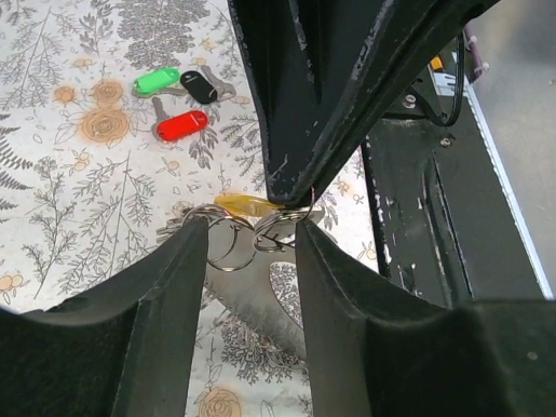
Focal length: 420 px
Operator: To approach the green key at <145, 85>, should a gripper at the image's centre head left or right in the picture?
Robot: Left
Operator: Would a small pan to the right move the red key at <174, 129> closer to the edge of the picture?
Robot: Yes
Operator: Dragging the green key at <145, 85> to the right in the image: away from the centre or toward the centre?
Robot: Toward the centre
